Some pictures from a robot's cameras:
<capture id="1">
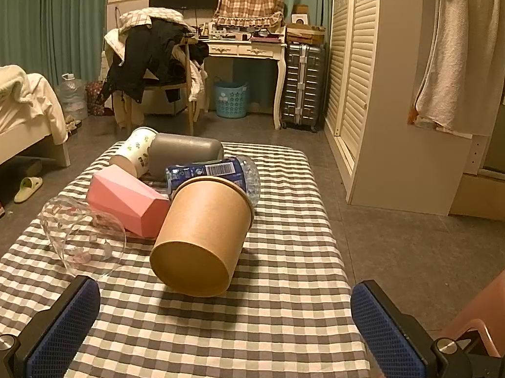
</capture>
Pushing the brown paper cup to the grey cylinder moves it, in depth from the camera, farther
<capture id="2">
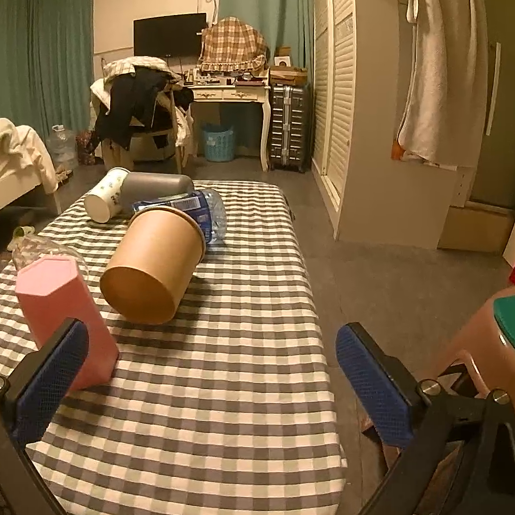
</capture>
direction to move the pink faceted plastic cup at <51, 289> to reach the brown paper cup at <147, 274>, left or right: right
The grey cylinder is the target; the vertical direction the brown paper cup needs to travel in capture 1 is up.
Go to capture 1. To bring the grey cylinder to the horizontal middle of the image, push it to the right.
